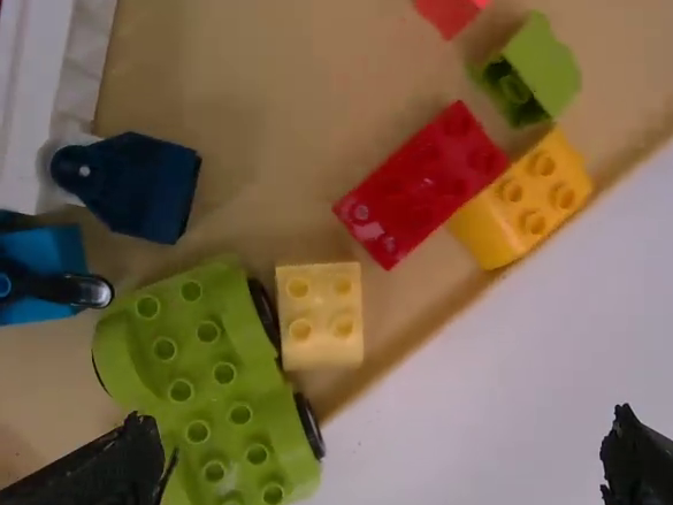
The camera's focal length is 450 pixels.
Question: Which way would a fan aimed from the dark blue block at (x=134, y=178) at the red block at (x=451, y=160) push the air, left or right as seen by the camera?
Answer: right

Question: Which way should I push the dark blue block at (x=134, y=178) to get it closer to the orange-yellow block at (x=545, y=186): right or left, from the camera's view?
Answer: right

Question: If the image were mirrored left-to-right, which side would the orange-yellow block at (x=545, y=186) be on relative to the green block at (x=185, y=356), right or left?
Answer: left

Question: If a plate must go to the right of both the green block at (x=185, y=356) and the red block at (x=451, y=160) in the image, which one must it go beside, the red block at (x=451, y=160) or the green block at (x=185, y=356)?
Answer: the red block

